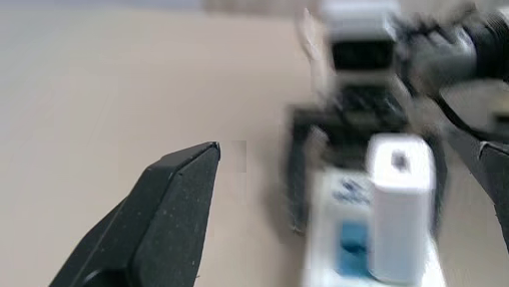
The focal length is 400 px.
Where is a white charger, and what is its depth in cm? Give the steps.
Position in the image: (401, 169)
Endpoints: (372, 209), (432, 209)
Apparent size = 432 - 372 = 60 px
Real size ≈ 2.4 cm
Distance from the camera = focal length × real size / apparent size = 400 × 2.4 / 60 = 16.0 cm
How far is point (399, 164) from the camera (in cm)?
17.1
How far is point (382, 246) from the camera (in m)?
0.165
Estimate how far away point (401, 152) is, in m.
0.176
